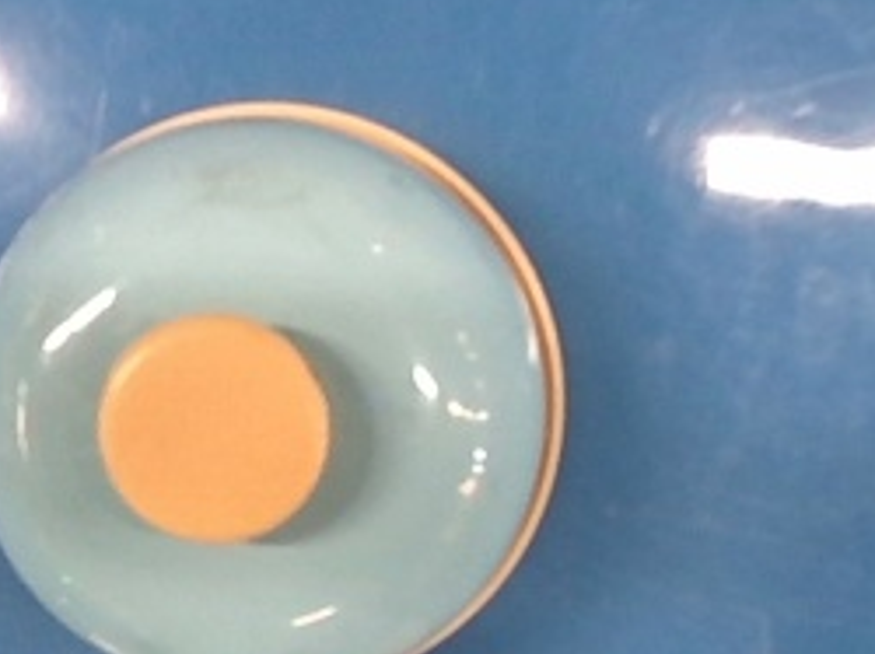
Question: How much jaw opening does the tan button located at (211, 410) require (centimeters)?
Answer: 2

